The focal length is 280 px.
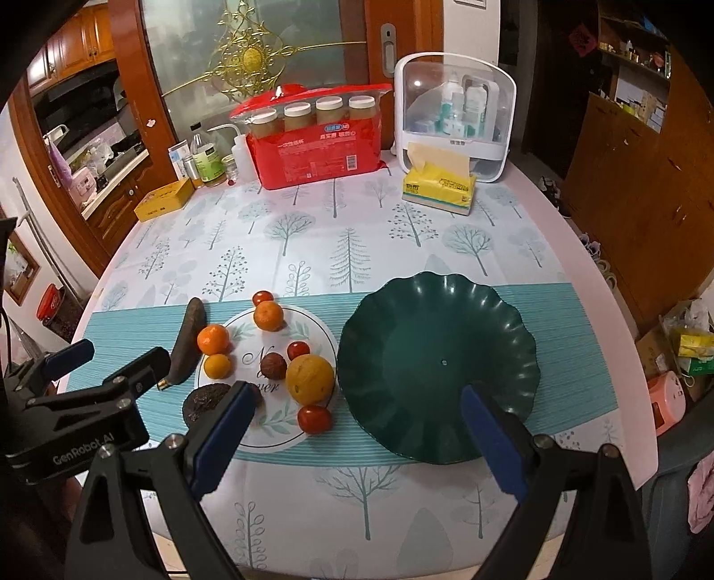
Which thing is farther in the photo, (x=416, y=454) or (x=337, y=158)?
(x=337, y=158)

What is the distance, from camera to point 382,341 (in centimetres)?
32.7

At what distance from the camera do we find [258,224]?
1.642 ft

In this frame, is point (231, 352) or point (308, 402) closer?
point (308, 402)

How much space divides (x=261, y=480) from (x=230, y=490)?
0.144 ft

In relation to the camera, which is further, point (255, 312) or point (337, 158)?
point (337, 158)

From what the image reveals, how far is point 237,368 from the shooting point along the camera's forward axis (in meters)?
0.325

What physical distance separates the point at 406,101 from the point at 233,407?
58.2cm

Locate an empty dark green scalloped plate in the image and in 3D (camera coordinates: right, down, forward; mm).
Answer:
(469, 330), at (141, 30, 326)

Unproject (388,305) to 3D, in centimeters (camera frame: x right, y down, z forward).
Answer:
(3.9, -0.2, 34.9)

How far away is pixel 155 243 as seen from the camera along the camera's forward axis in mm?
513

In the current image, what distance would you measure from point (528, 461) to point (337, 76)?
0.829 metres

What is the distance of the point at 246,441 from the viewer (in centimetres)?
26.9

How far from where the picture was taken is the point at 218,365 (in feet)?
0.992

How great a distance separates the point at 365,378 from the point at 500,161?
0.553 metres

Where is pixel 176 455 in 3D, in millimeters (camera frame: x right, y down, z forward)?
(-57, 47, 62)

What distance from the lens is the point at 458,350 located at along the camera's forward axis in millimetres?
312

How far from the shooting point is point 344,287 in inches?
15.40
